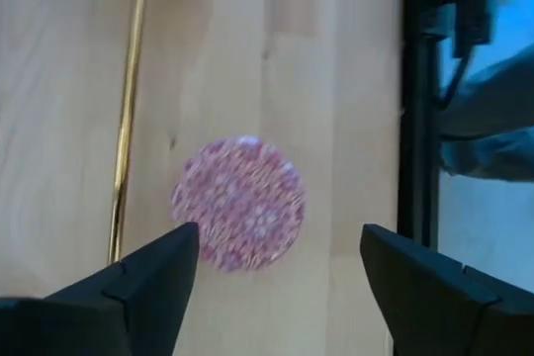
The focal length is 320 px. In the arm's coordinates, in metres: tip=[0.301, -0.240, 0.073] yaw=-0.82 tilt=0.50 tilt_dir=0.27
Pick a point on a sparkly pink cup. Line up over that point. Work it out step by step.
Sparkly pink cup: at (238, 202)
Going straight down, the gripper lands at: (252, 230)
Error right in the picture ≈ -0.006 m
Error up in the picture ≈ 0.013 m
Picture right, in the arm's axes = (cos(yaw), sin(yaw)) = (cos(-0.82), sin(-0.82)) = (0.682, -0.731)
Picture up, in the arm's axes = (-sin(yaw), cos(yaw)) = (0.731, 0.682)
Move = error right × picture right + error up × picture up = -0.006 × (0.682, -0.731) + 0.013 × (0.731, 0.682) = (0.005, 0.013) m
Goal = tip + move = (0.301, -0.240) + (0.005, 0.013) = (0.306, -0.227) m
Length of the move = √(0.005² + 0.013²) = 0.014 m
Already lined up (within 0.02 m)? 0.014 < 0.02, so yes
